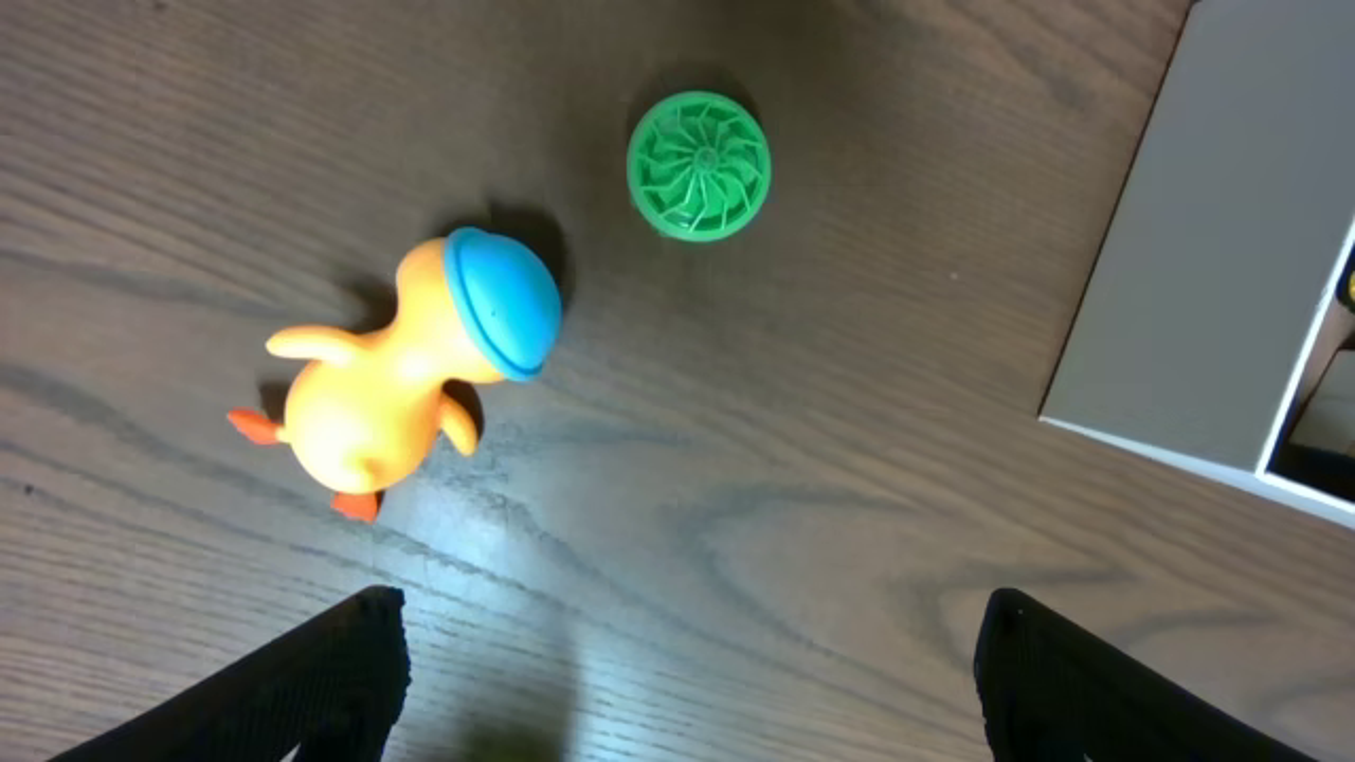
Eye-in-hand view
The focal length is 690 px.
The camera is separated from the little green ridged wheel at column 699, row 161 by 24 cm.
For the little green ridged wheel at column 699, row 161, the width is 5 cm.
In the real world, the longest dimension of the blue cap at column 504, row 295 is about 5 cm.
